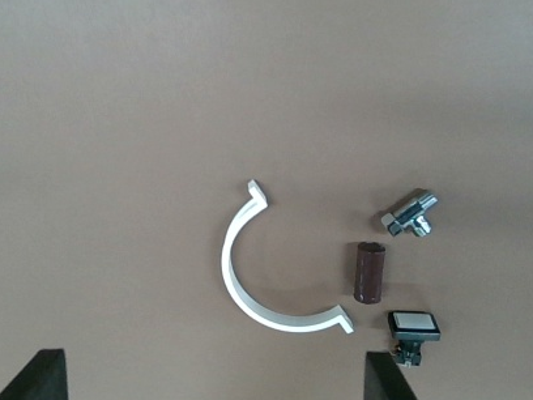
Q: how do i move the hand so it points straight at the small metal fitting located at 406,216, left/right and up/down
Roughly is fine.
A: Shift it 17 centimeters right and 0 centimeters up.
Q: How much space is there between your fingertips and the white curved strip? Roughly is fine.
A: That's about 42 centimeters.
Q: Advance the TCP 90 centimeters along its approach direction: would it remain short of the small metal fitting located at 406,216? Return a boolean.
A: false
